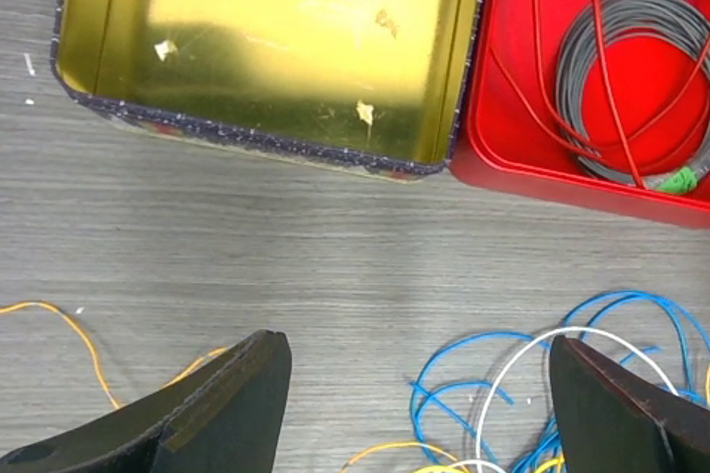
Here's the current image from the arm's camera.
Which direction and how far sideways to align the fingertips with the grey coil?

Right 12.3 cm

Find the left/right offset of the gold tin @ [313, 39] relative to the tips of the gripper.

Left 5.5 cm

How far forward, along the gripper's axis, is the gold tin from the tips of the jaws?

Around 20.2 cm

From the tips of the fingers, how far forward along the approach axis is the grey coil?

Around 24.8 cm

